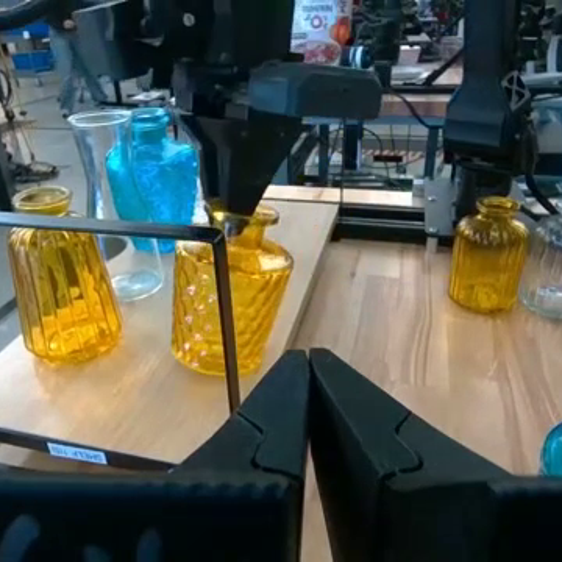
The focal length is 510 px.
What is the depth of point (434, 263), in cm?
55.5
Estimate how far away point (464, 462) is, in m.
0.060
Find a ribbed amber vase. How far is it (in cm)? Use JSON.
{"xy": [489, 247], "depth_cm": 44.1}
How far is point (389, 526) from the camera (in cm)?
5.8
